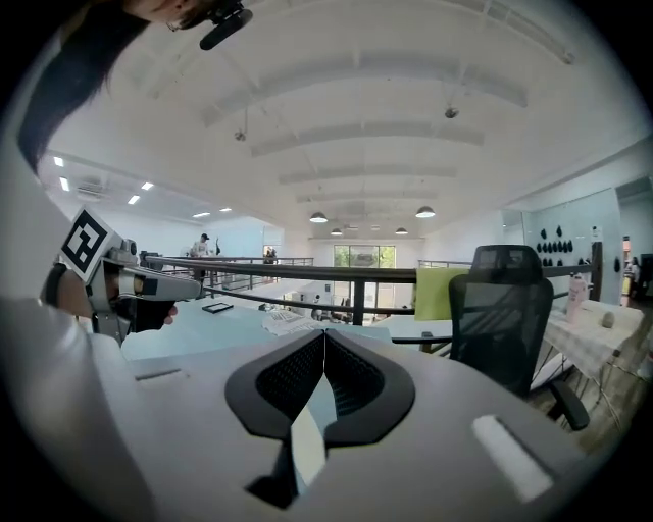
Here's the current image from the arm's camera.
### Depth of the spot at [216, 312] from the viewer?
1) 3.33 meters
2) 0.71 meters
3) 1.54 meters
2

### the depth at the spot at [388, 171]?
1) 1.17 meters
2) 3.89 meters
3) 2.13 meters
2

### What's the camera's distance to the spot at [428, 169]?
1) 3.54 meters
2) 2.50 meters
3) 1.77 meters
1

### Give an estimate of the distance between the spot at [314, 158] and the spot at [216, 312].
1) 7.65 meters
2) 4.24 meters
2

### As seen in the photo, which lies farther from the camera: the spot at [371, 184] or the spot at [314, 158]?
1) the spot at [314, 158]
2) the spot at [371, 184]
2

